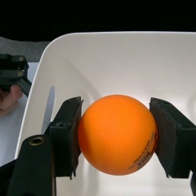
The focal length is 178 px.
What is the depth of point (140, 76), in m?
0.279
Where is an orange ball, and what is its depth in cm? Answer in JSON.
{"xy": [117, 134], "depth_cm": 7.7}
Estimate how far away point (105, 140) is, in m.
0.077
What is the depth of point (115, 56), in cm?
24.2
